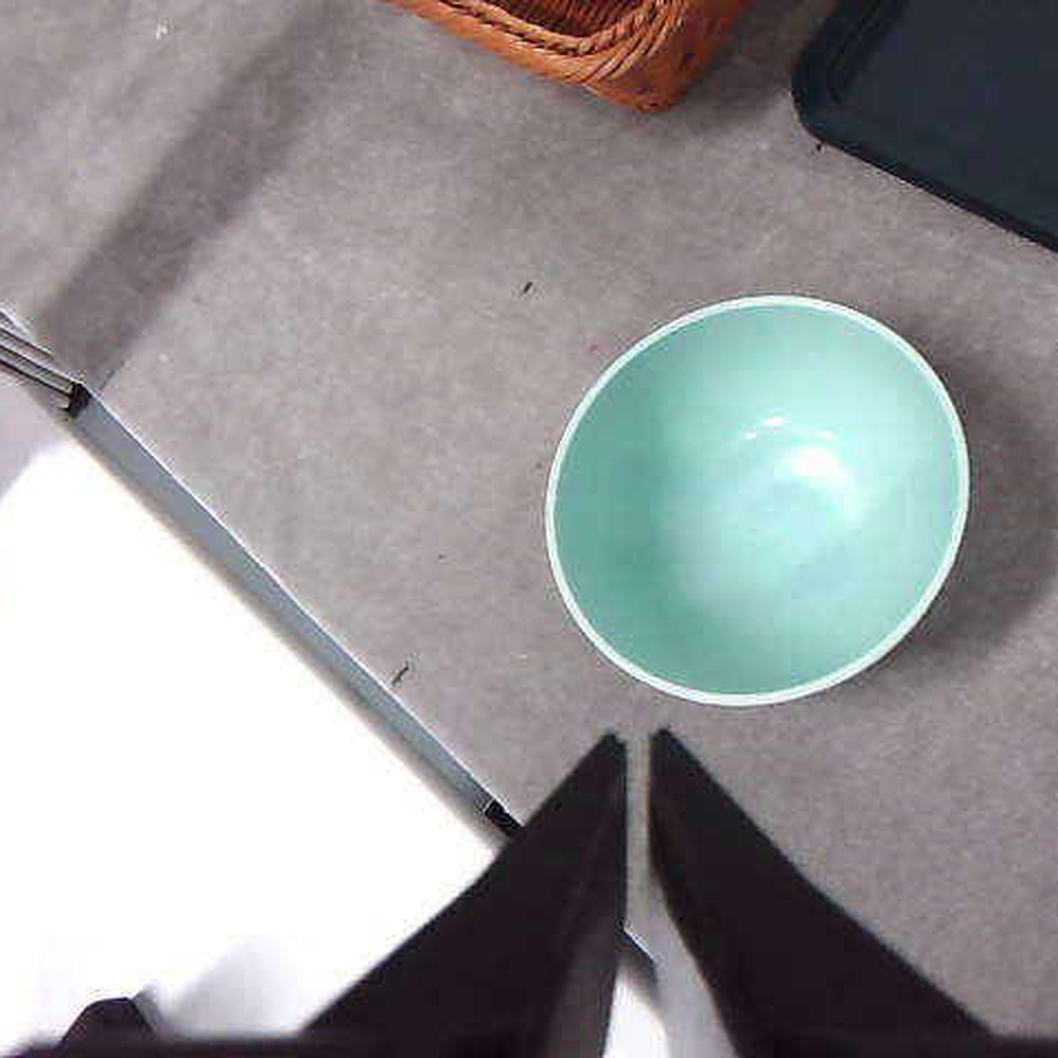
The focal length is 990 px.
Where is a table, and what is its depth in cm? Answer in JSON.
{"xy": [353, 289], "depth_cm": 42.6}
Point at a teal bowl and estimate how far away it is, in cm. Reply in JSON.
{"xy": [759, 499], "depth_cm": 32.9}
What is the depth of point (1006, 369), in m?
0.319
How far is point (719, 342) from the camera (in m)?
0.302
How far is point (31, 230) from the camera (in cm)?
51.6
